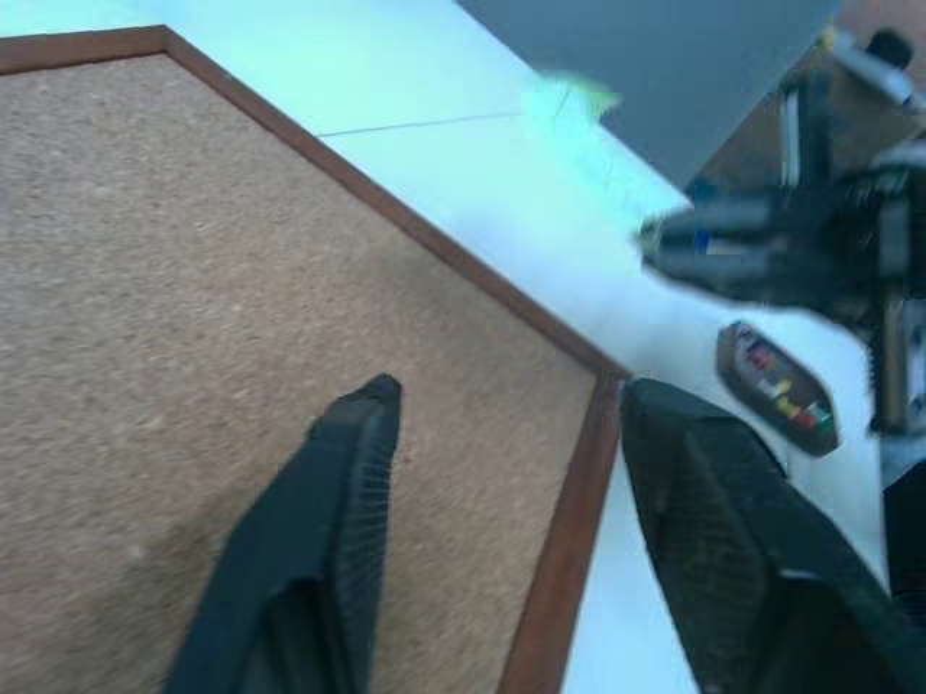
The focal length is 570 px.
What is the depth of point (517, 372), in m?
0.248
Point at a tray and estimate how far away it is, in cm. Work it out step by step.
Position in the image: (779, 389)
Endpoints: (718, 339), (838, 439)
Size in pixels = sqrt((838 - 718)^2 + (439 - 339)^2) = 156 px
Actual size ≈ 9.9 cm
Depth = focal length * actual size / size in pixels = 570 * 9.9 / 156 = 36.2 cm
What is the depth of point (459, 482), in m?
0.192
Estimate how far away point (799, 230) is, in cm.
16.5
